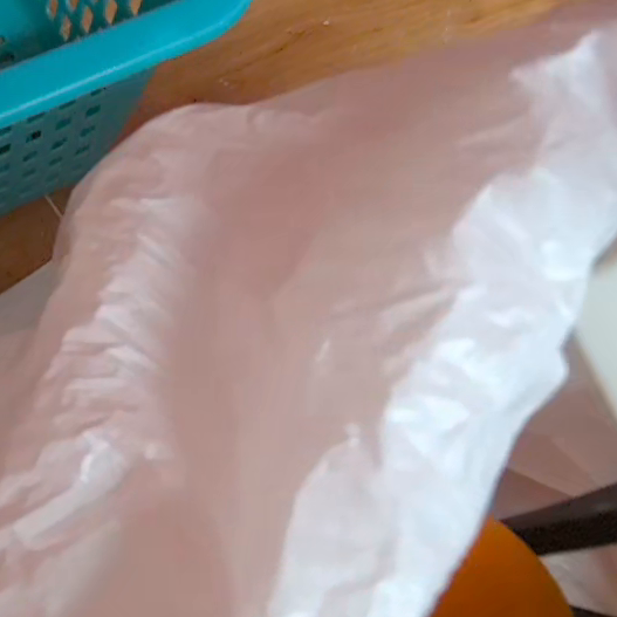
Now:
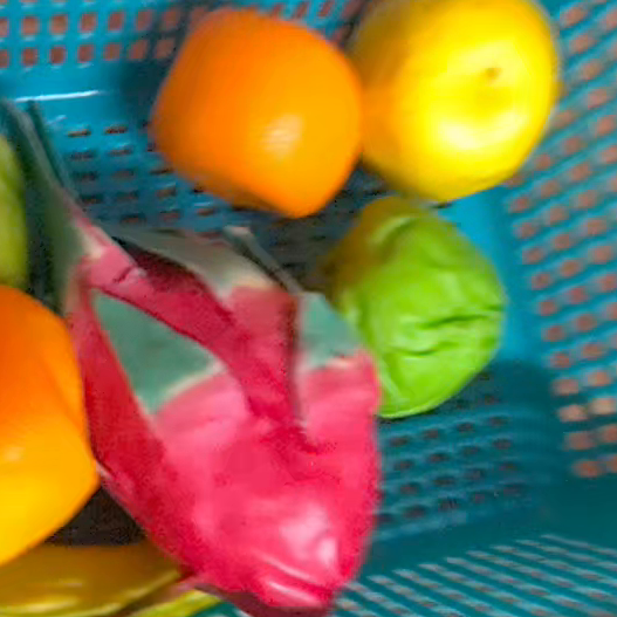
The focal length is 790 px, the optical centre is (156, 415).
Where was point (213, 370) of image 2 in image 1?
out of view
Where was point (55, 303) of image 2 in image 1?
out of view
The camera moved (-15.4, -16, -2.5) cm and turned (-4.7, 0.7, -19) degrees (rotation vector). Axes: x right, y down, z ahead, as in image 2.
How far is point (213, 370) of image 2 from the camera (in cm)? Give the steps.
Match in image 1: out of view, so can't triangulate
Depth by eye ≈ 22.0 cm
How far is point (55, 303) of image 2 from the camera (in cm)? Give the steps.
Match in image 1: out of view, so can't triangulate
Depth by eye ≈ 24.5 cm
